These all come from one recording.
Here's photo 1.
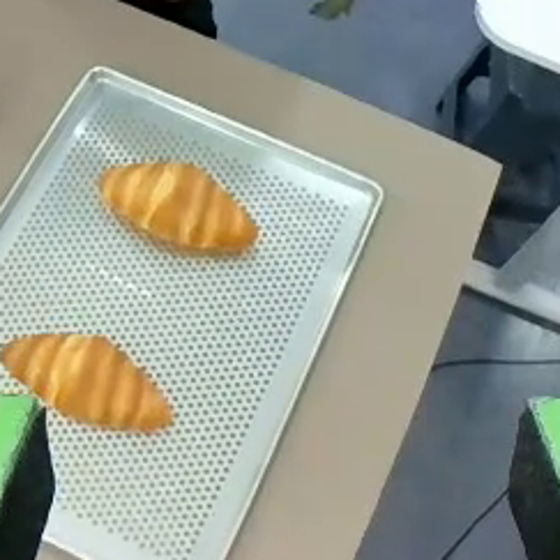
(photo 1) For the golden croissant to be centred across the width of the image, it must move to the right.
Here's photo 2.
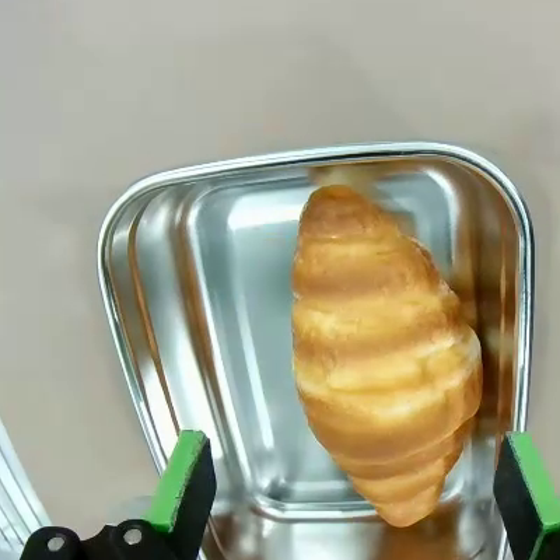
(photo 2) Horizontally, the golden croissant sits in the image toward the right.
